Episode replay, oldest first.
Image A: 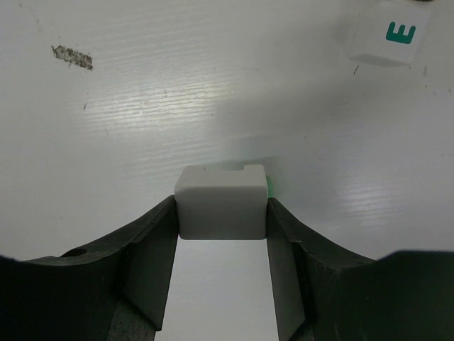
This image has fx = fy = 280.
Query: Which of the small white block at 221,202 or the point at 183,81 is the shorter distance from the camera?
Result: the small white block at 221,202
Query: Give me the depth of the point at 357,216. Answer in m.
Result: 0.224 m
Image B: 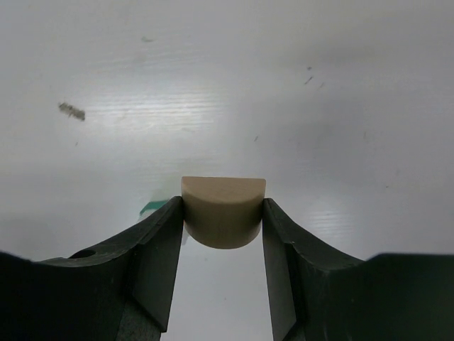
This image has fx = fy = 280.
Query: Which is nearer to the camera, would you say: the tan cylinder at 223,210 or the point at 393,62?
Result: the tan cylinder at 223,210
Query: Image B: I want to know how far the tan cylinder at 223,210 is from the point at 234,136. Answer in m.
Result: 0.181 m
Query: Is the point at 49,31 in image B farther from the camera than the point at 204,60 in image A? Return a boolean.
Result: true
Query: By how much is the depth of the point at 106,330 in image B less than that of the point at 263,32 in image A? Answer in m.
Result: 0.124 m
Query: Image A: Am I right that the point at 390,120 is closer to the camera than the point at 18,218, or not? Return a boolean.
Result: true
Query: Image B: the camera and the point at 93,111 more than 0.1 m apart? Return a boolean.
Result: true
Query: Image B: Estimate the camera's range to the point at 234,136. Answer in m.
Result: 0.304 m
